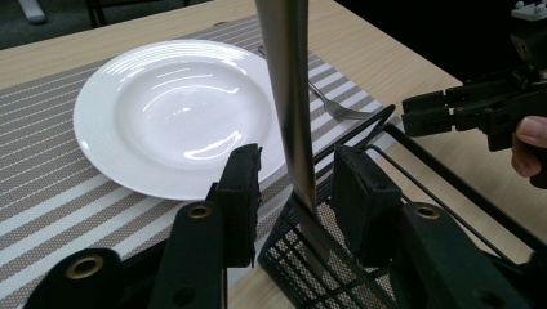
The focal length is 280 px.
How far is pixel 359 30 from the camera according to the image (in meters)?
0.487

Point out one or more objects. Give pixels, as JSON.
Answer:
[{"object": "knife", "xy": [290, 97]}]

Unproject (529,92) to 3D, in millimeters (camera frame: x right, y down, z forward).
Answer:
(198, -49, 215)

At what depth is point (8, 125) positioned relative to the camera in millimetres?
264

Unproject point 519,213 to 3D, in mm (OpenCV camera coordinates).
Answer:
(271, 64, 306)

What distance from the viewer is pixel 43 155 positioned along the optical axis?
0.252m

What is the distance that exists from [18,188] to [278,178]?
222mm

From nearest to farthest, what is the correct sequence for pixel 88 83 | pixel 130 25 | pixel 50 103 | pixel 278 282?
pixel 278 282, pixel 88 83, pixel 50 103, pixel 130 25

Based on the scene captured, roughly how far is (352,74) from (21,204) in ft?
1.313

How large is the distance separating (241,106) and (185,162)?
9.6 cm

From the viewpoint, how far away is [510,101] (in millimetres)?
214

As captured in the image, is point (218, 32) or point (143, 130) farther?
point (218, 32)

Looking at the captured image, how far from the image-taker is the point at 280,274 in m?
0.213

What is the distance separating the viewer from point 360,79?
404 mm

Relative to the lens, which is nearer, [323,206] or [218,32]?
[323,206]

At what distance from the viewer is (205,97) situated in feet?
1.044

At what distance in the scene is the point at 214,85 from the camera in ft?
1.077

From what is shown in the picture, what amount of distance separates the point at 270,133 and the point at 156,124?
0.382ft
